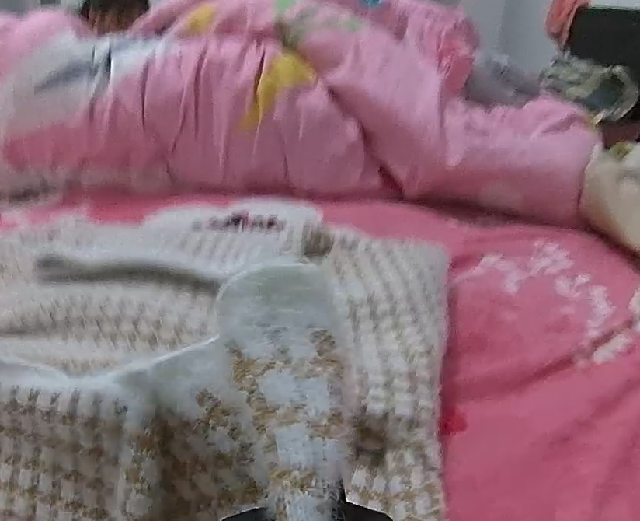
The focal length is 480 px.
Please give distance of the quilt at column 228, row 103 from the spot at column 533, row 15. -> 2.206m.
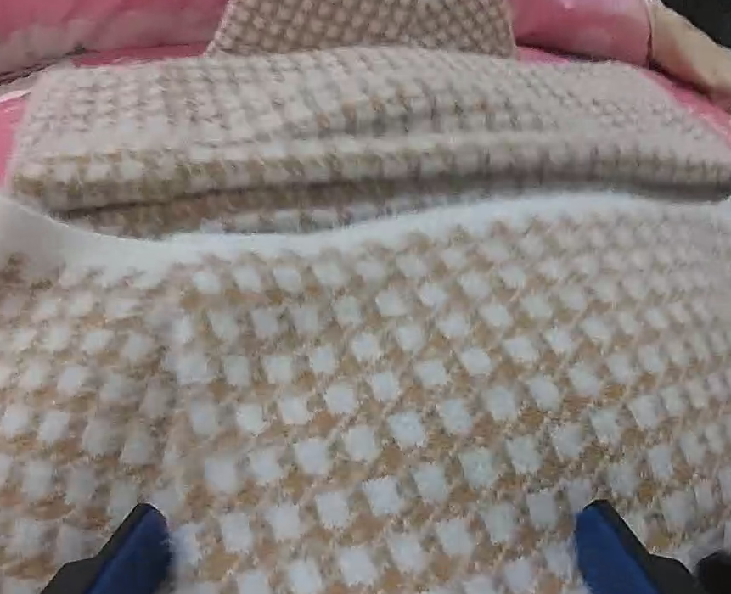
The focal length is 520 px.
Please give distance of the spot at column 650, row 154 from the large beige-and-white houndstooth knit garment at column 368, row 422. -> 0.191m.
